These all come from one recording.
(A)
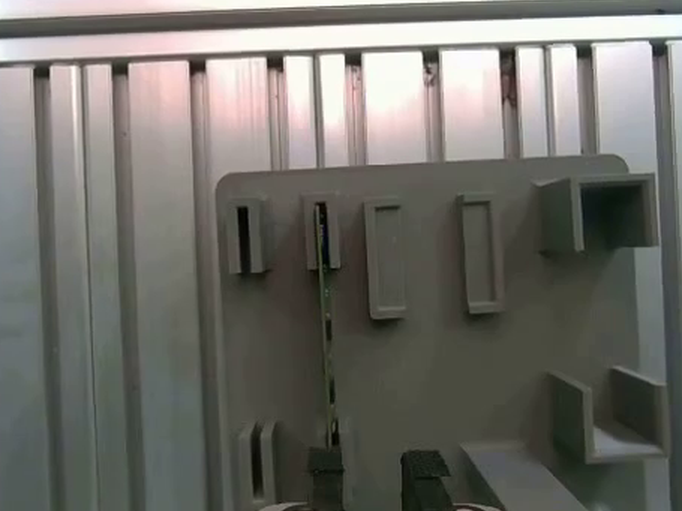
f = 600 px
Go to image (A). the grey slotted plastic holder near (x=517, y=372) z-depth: 12 inches.
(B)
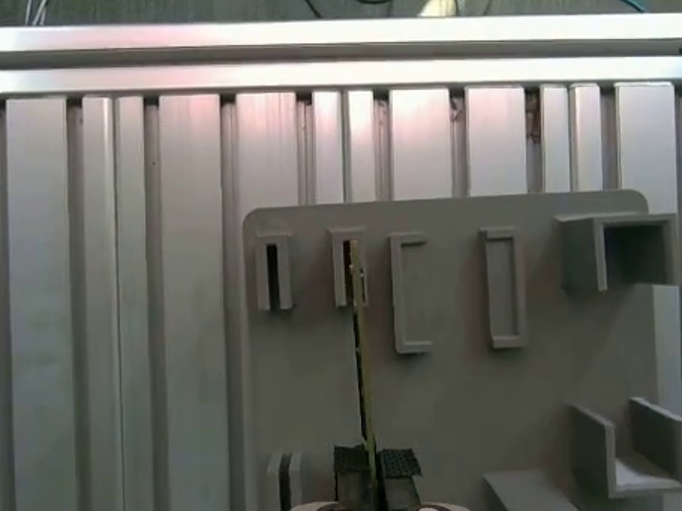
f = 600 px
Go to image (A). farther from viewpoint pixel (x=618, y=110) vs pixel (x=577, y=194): Pixel (x=618, y=110).
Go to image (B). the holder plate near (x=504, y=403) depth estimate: 12 inches.
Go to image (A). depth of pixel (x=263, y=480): 11 inches.
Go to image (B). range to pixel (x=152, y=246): 12 inches.
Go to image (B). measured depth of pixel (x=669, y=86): 12 inches.
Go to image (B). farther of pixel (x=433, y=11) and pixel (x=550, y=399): Pixel (x=433, y=11).
